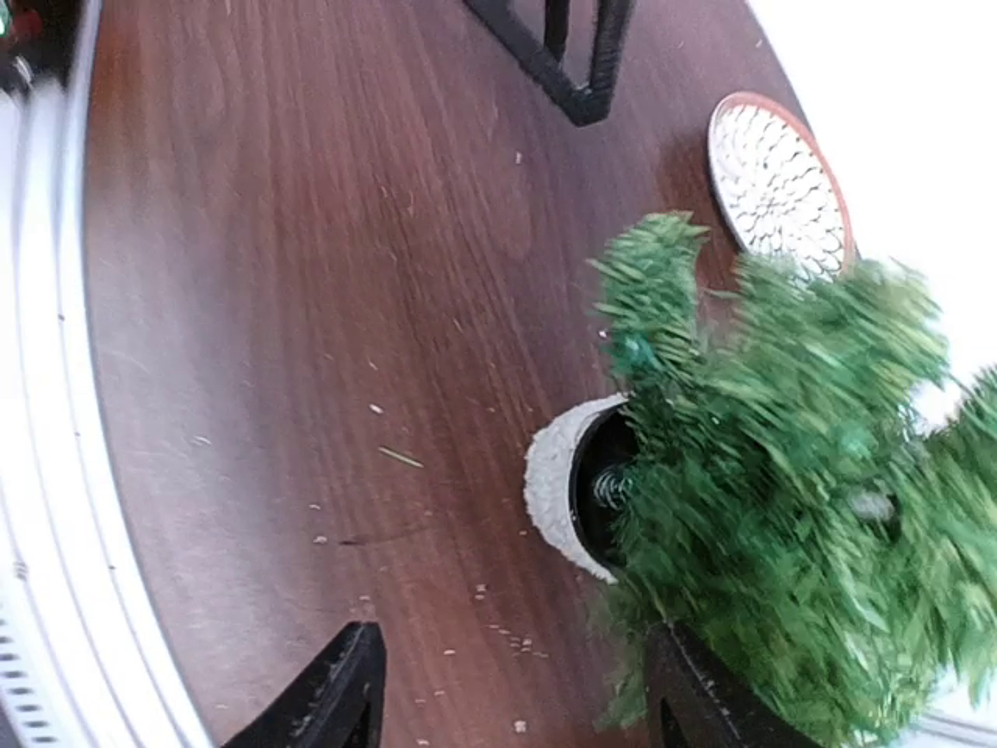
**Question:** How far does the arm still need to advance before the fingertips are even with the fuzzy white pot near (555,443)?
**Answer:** 18.5 centimeters.

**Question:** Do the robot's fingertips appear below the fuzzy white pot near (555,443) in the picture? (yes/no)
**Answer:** Yes.

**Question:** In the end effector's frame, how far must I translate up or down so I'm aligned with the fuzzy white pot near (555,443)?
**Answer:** Down 6.5 centimeters.

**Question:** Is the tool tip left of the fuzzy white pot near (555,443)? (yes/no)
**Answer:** Yes.

